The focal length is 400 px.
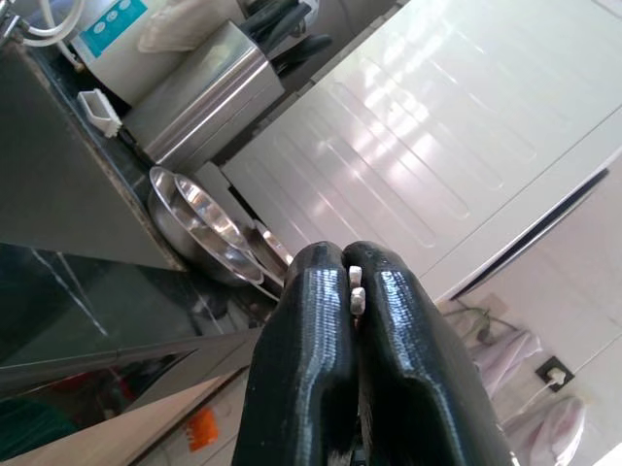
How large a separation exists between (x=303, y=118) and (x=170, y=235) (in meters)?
0.543

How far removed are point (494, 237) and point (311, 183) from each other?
0.386 meters

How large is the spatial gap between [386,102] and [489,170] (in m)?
0.260

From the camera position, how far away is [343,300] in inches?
2.70

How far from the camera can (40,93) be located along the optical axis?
0.486 metres

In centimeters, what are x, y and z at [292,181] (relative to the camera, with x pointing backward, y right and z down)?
(-85.3, -4.5, -11.1)

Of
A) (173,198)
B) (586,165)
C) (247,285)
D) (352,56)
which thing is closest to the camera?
(173,198)

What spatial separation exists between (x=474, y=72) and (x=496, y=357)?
2.374 ft

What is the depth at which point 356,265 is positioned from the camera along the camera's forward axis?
0.276ft

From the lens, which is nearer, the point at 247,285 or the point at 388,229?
the point at 247,285

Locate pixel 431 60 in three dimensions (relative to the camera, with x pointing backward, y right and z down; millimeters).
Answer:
(-838, 259, -372)

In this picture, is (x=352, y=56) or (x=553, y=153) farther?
(x=352, y=56)

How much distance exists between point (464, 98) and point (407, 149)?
15.7 centimetres

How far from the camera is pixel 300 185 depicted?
2.780 ft

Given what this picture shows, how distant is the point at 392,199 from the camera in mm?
806

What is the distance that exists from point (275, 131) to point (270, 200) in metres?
0.160

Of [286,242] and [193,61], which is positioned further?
[286,242]

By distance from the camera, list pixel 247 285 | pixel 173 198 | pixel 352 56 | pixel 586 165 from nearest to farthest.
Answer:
1. pixel 173 198
2. pixel 247 285
3. pixel 586 165
4. pixel 352 56

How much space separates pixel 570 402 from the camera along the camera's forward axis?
97.3cm

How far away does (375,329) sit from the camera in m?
0.065

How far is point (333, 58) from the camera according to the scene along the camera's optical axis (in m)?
0.905

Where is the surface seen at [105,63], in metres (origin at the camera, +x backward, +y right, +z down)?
(-0.560, -0.300, -0.244)

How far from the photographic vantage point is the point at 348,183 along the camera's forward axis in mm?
830
